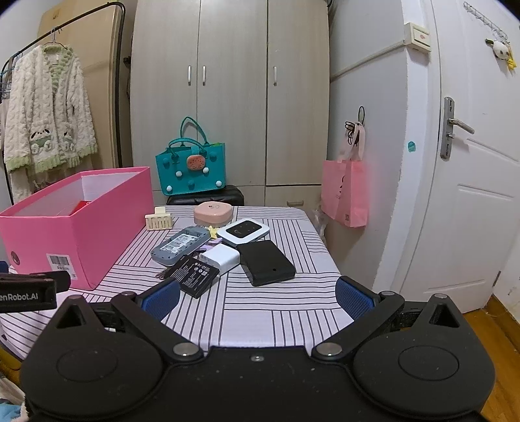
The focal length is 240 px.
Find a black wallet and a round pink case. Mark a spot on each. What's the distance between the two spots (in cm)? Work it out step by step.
Black wallet: at (264, 263), depth ~ 32.6 cm
Round pink case: at (212, 213), depth ~ 47.2 cm
Offset across the image ~ 12.4 cm
Depth offset = 47.2 - 32.6 = 14.6 cm
Total distance = sqrt(offset across the image**2 + depth offset**2) = sqrt(12.4**2 + 14.6**2) = 19.2 cm
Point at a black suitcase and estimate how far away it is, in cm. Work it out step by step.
Position in the image: (230, 194)
Edges: (178, 194), (243, 195)
Size in the image = sqrt((243 - 178)**2 + (195 - 194)**2) = 65 px
Real size ~ 30.2 cm
Depth = focal length * real size / size in the image = 240 * 30.2 / 65 = 111.5 cm
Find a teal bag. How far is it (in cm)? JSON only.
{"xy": [195, 167], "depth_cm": 101.4}
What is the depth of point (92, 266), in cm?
27.1
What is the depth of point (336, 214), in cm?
104.2
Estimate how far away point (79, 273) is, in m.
0.25
